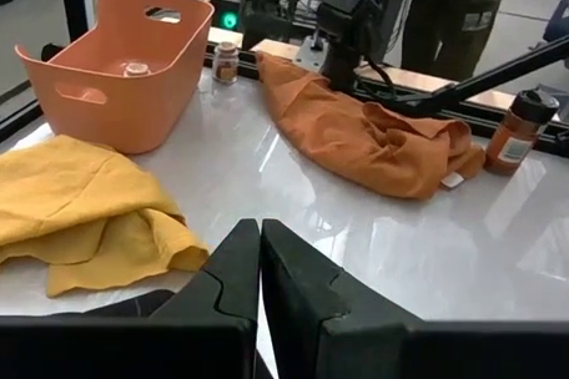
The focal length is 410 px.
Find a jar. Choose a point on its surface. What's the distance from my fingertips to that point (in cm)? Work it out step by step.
Where the fingertips would meet: pixel (262, 240), depth ≈ 11.0 cm
Jar: pixel (534, 107), depth ≈ 48.5 cm
Ahead = object depth − fingertip depth = 48.5 − 11.0 = 37.5 cm
Right of the fingertips ≈ 36.6 cm
Down from the fingertips ≈ -9.4 cm
Total distance = √(ahead² + right² + down²) = √(37.5² + 36.6² + (-9.4)²) = 53.2 cm
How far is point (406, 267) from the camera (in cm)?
40.6
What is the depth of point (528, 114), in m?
0.49
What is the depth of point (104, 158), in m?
0.43
